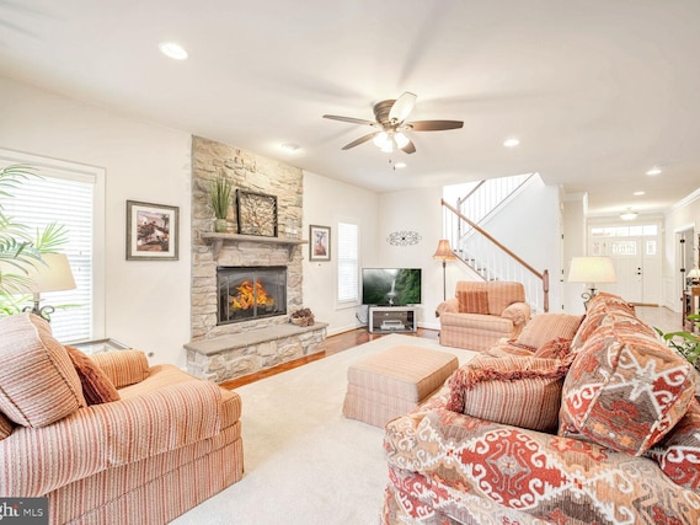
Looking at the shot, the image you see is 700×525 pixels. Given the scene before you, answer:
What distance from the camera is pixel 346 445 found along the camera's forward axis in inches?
89.7

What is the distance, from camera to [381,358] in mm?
2816

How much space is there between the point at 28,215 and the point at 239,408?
2.43 metres

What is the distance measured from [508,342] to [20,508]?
335 centimetres

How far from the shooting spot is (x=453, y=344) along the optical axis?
481cm

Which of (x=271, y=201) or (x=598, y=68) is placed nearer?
(x=598, y=68)

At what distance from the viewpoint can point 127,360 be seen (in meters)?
2.27

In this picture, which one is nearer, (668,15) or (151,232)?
(668,15)

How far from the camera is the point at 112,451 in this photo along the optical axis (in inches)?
54.6

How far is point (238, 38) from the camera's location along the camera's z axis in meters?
2.10

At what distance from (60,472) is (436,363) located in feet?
7.51

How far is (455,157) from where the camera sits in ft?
14.5

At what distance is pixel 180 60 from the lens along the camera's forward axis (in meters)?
2.35

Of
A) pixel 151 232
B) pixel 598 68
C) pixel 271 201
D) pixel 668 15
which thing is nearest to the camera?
pixel 668 15

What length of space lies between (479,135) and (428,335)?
3310 mm

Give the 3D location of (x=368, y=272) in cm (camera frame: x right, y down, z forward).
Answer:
(33, 18, 588)

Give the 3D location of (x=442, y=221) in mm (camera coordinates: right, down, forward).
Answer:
(1712, -746, 6133)

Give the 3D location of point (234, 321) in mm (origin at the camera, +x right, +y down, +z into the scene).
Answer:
(-1431, 736, 4180)

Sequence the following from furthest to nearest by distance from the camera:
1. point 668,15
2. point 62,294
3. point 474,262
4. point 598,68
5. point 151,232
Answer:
point 474,262 → point 151,232 → point 62,294 → point 598,68 → point 668,15

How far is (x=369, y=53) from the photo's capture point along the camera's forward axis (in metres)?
2.20

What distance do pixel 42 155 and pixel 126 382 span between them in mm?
2057

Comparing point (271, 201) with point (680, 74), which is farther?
point (271, 201)

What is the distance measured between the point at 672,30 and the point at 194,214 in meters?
4.18
